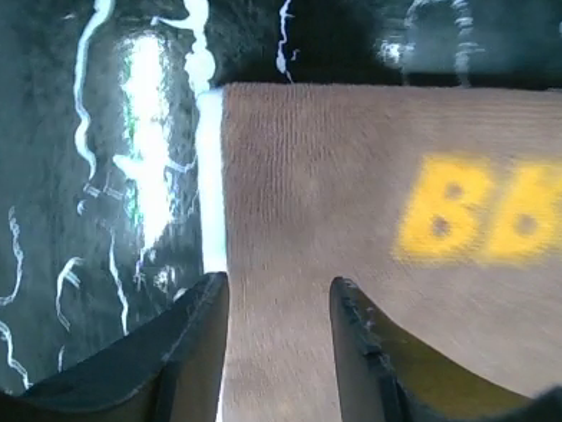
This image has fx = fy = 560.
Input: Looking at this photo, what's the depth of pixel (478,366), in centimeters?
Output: 18.3 cm.
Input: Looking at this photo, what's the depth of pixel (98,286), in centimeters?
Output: 18.8 cm.
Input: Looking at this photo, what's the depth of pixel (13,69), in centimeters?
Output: 16.1 cm.
